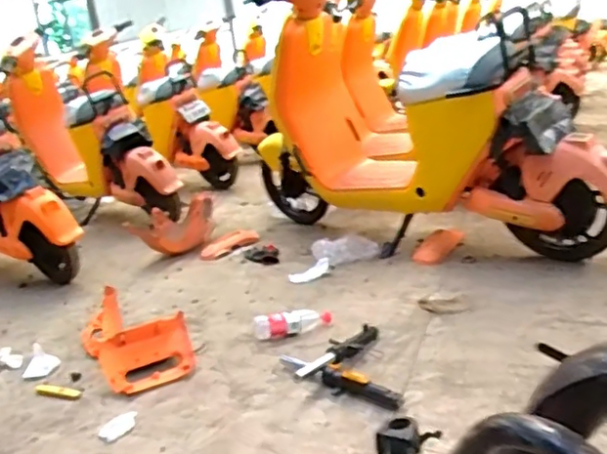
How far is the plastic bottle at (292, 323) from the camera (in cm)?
174.1
